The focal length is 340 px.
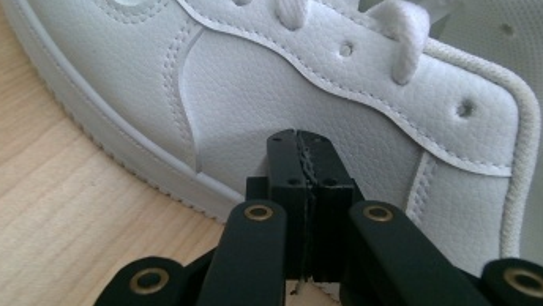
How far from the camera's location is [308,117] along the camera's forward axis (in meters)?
0.105

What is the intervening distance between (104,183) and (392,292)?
0.375ft

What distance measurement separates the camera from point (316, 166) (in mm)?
89

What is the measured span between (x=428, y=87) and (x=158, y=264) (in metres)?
0.079

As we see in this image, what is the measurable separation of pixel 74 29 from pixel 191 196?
7.5cm

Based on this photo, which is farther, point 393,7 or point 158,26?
point 158,26

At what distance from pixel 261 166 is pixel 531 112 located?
7.4 cm

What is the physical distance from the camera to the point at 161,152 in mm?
129

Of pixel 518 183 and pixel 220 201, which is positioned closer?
pixel 518 183

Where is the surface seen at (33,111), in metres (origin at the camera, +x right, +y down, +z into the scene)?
(-0.093, -0.016, 0.131)

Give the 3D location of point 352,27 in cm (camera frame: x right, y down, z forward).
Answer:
(2.2, -3.5, 9.6)

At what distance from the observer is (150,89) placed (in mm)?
123

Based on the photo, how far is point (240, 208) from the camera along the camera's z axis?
0.246ft

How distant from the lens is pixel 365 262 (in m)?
0.067

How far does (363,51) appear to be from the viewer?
9.5 centimetres

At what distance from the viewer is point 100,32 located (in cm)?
12.2

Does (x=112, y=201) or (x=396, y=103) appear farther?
(x=112, y=201)

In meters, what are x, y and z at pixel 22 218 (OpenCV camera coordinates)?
(-0.088, 0.023, 0.118)

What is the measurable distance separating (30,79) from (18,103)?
0.037ft

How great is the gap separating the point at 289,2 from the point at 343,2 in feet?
0.050

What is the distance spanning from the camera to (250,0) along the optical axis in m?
0.106
